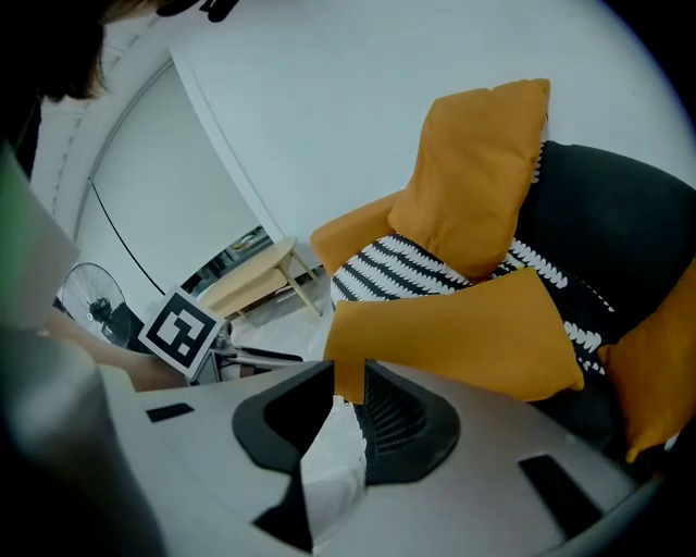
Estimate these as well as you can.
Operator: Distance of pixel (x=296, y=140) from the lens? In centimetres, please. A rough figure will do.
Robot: Roughly 85 centimetres
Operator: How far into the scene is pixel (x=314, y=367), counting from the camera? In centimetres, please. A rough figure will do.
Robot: Roughly 9 centimetres
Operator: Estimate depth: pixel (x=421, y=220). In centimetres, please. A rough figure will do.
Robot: Roughly 39 centimetres
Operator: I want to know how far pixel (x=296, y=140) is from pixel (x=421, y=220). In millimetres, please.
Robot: Roughly 1009 millimetres
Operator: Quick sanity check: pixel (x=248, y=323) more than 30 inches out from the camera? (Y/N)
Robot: Y
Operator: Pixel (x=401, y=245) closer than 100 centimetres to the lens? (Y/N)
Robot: Y
